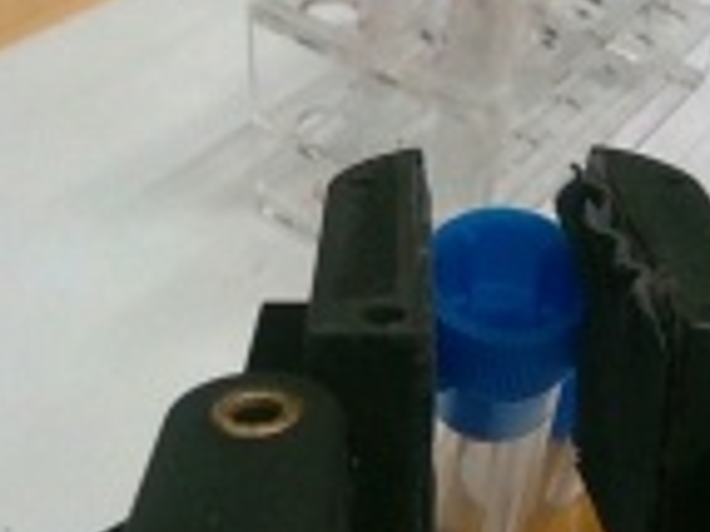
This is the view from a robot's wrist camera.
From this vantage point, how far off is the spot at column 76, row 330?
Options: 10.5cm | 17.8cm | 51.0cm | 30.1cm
30.1cm
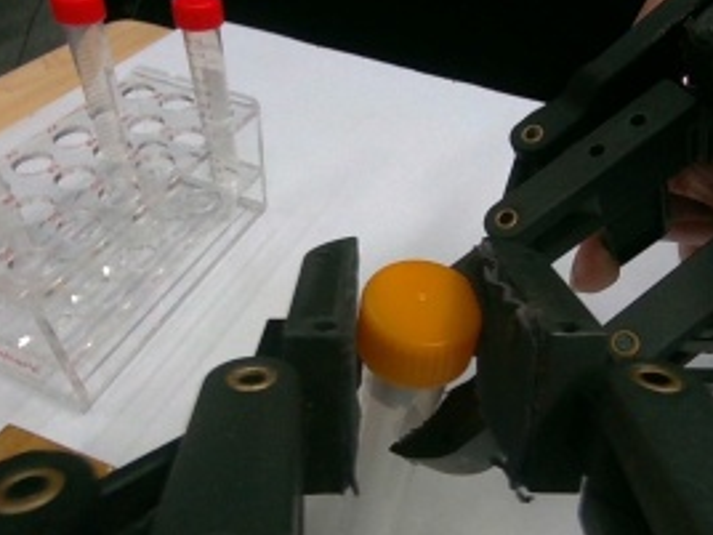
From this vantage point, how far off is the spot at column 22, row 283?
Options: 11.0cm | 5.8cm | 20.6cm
20.6cm
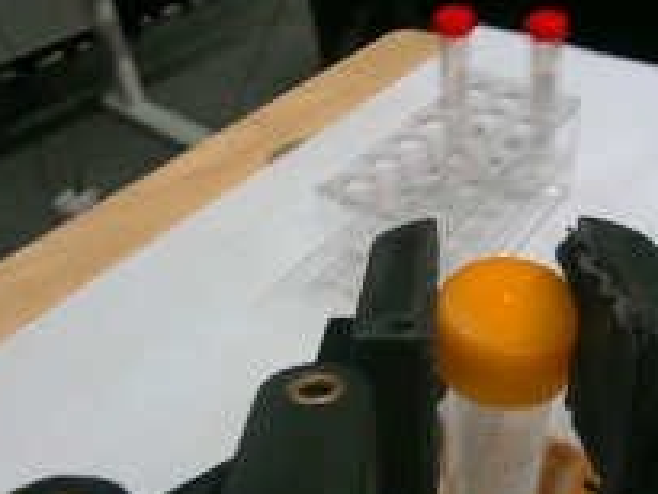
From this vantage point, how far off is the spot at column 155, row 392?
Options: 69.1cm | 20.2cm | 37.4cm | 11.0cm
37.4cm
